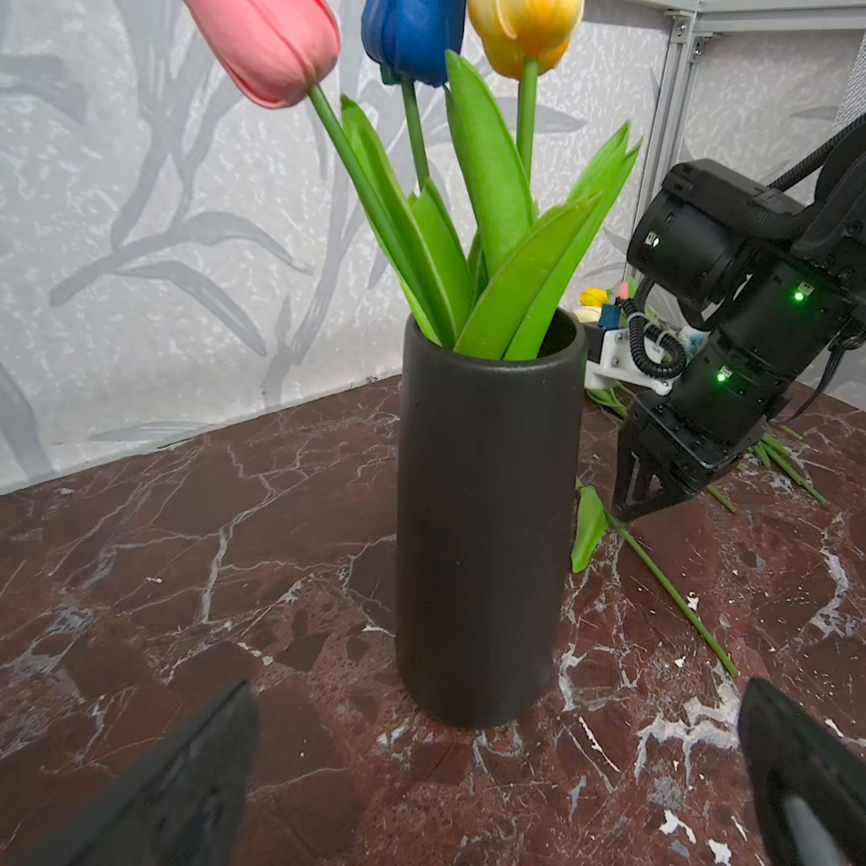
- When the blue tulip at 410,37 is pulled away from the pink tulip at 271,45, which side of the blue tulip at 410,37 goes first, right or left?
- right
- If the pink tulip at 271,45 is the target, which direction of camera turn would correct the aim, left or right?
- left
